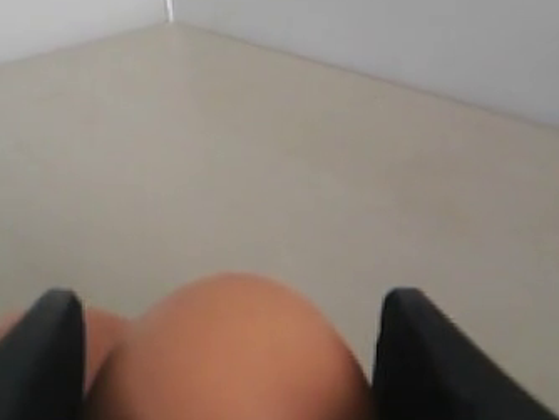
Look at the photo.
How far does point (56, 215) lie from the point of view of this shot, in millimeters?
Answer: 367
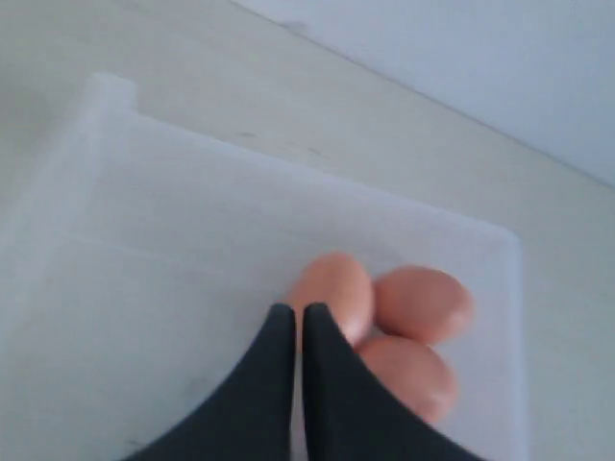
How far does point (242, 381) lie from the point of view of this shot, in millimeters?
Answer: 81
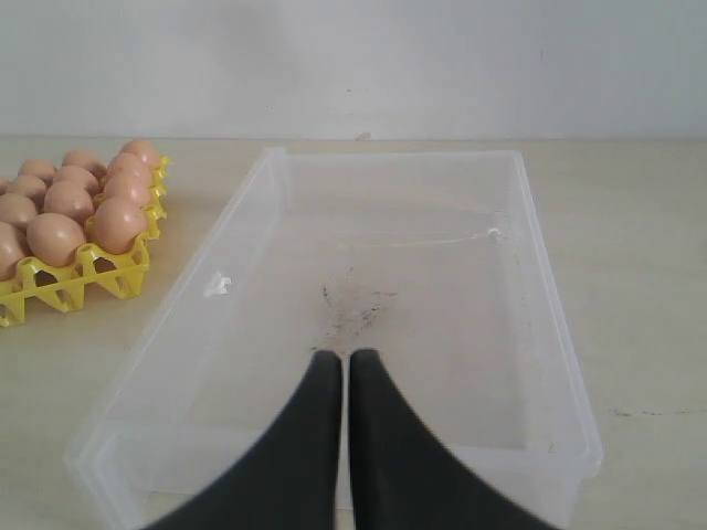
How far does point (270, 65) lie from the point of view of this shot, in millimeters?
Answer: 680
